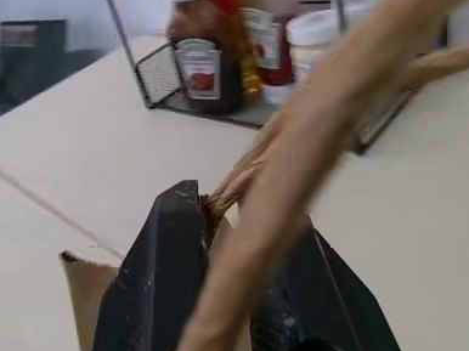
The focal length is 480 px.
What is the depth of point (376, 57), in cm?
7.0
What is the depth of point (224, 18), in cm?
52.8
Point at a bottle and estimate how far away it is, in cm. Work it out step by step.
Location: (201, 28)
Edge pixels: (168, 36), (229, 17)
Span in the image = √((229 - 168)² + (36 - 17)²) = 64 px
Real span ≈ 7.4 cm
Depth = focal length × real span / span in the image = 480 × 7.4 / 64 = 55.5 cm
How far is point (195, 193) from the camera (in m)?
0.087
